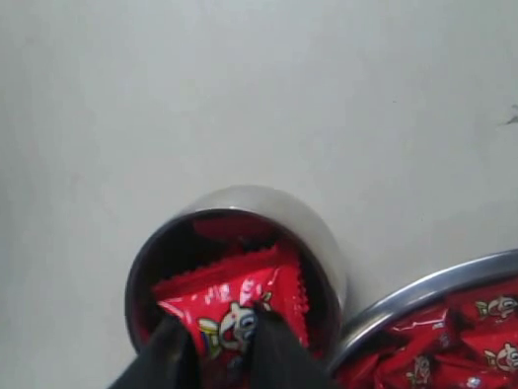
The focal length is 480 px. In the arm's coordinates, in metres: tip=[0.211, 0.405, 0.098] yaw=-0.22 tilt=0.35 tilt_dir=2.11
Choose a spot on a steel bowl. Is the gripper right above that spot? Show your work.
Steel bowl: pixel (166, 252)
Where the gripper would land: (223, 345)
Error right in the image ≈ -0.029 m
Error up in the image ≈ 0.015 m
Image right, in the arm's axes = (cos(yaw), sin(yaw)) = (cos(-0.22), sin(-0.22)) = (0.976, -0.218)
Image up, in the arm's axes = (-sin(yaw), cos(yaw)) = (0.218, 0.976)
Move = error right × image right + error up × image up = -0.029 × (0.976, -0.218) + 0.015 × (0.218, 0.976) = (-0.025, 0.021) m
Goal = tip + move = (0.211, 0.405) + (-0.025, 0.021) = (0.186, 0.426) m
Distance to move = √((-0.025)² + 0.021²) = 0.033 m
Lined up (within 0.02 m)? 0.033 ≥ 0.02, so no
